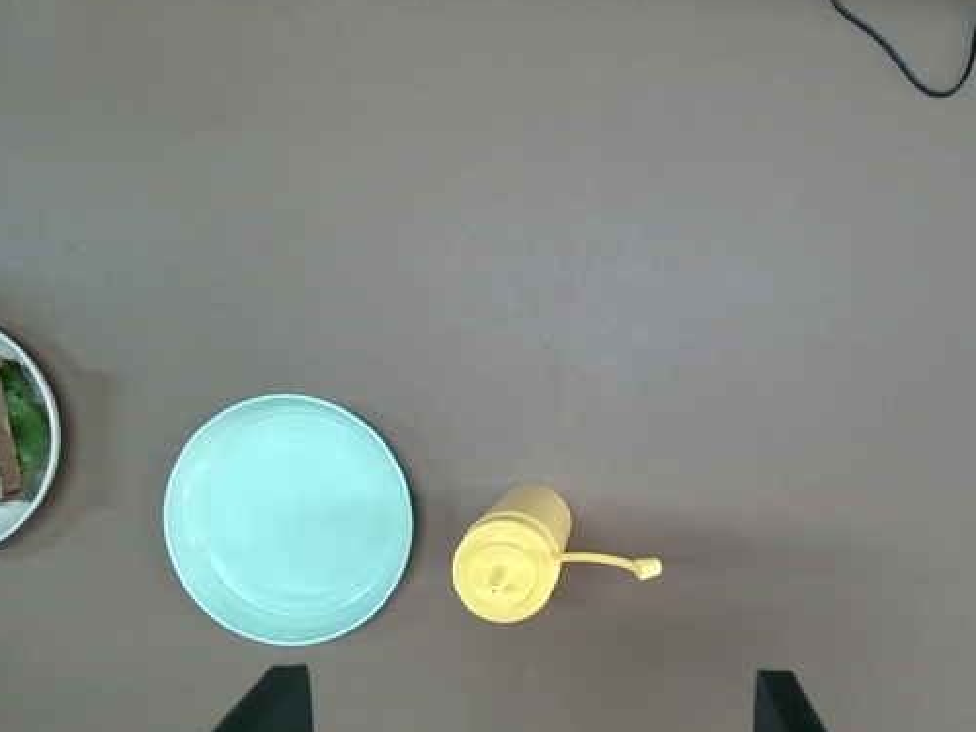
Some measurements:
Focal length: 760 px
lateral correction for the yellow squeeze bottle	left
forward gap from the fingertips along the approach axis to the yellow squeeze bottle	26.7 centimeters
